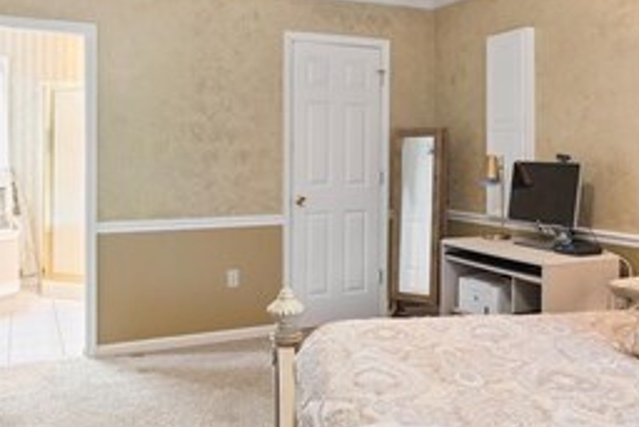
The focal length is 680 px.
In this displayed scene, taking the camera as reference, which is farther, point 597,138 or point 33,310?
point 33,310

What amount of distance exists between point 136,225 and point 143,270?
11.6 inches

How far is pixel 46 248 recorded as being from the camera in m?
6.46

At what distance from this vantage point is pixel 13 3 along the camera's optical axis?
13.0 feet

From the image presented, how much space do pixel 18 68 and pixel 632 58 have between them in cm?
537

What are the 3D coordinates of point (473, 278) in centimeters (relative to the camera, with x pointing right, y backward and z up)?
(94, -409, -38)

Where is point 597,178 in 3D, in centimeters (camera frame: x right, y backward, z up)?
(154, -370, 20)

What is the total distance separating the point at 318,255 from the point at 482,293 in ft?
4.44

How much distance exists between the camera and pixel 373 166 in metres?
5.03

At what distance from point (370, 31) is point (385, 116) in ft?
2.08

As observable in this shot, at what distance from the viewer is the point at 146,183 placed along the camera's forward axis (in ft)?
14.3

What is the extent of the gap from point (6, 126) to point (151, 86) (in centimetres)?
285

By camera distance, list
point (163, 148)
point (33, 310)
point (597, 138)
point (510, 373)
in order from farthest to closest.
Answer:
point (33, 310)
point (163, 148)
point (597, 138)
point (510, 373)

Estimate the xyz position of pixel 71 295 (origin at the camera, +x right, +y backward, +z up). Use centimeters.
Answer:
(-221, -614, -72)

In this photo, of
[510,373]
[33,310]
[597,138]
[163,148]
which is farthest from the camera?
[33,310]

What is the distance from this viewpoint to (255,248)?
4.69m

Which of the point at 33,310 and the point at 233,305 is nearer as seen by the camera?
the point at 233,305

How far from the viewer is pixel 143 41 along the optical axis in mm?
4259

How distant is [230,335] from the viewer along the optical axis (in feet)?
15.1

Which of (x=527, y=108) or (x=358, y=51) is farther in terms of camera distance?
(x=358, y=51)

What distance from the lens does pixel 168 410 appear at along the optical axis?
3.36 metres

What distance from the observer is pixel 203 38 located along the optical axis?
4420mm

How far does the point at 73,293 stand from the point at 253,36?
3.06m
